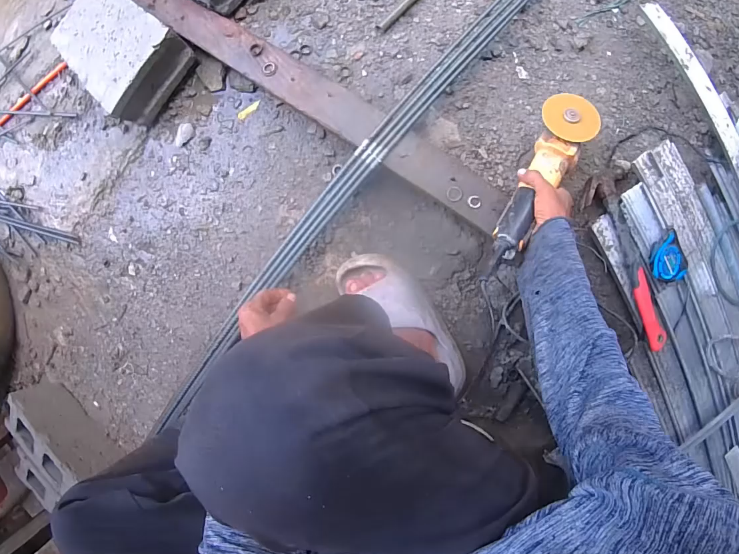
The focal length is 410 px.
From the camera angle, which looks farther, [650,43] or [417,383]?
[650,43]

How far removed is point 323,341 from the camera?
0.206 metres

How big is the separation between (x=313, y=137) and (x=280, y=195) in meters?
0.123

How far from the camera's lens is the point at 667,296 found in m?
0.582

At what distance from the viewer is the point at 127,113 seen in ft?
2.206

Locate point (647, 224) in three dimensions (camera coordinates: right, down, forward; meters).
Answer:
(0.482, -0.084, 0.590)

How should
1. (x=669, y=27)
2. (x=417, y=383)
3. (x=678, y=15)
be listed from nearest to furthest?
(x=417, y=383) < (x=669, y=27) < (x=678, y=15)

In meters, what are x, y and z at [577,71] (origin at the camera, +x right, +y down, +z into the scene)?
(0.402, -0.396, 0.649)

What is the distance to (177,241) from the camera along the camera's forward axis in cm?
75.5

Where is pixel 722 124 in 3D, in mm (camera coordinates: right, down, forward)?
(635, -264, 492)

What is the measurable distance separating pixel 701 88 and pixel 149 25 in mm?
1028

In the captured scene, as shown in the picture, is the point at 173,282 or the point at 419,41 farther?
the point at 173,282

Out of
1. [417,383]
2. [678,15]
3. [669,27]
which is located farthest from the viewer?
[678,15]

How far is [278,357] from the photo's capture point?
0.188m

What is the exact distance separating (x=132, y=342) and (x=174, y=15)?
2.273ft

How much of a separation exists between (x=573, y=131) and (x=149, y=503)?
747 millimetres

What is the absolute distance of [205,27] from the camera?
644 millimetres

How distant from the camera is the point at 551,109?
1.846 feet

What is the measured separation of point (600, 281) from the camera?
0.668 meters

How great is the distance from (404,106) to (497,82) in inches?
7.84

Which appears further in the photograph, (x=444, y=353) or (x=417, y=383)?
(x=444, y=353)

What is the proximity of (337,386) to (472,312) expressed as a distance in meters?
0.546

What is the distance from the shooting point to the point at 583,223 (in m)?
0.663
